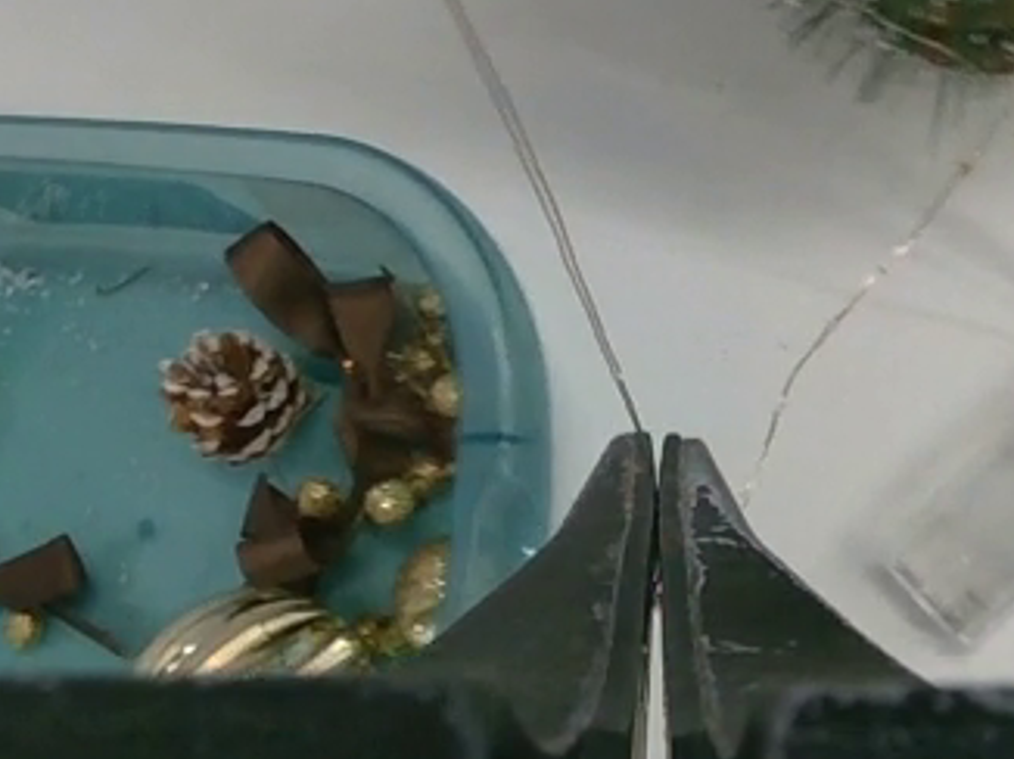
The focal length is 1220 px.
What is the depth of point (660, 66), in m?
0.39
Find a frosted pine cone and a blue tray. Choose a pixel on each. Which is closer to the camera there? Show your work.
Frosted pine cone: at (237, 399), depth ≈ 38.4 cm
Blue tray: at (57, 247), depth ≈ 46.1 cm
Comparison: 38.4 < 46.1
Closer to the camera: frosted pine cone
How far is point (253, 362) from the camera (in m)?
0.39
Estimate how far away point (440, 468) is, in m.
0.38
